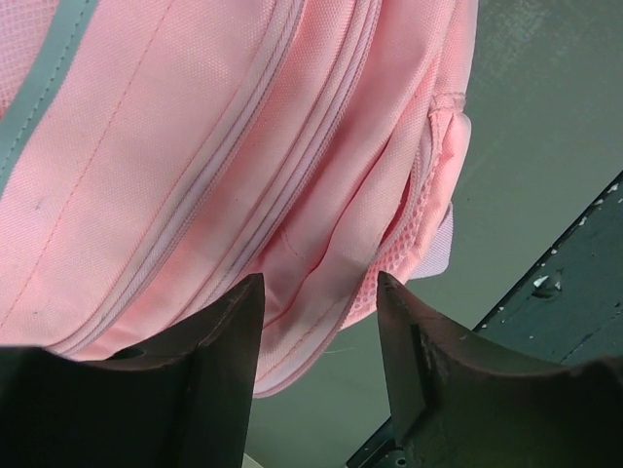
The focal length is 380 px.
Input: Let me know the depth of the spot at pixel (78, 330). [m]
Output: about 0.150 m
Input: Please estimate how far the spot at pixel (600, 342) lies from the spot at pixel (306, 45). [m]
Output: about 0.266 m
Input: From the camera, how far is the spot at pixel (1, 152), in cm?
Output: about 12.5 cm
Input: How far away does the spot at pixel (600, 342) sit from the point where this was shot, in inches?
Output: about 9.8 in
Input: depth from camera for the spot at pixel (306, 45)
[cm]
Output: about 12.3 cm
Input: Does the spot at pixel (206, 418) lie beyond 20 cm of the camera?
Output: no
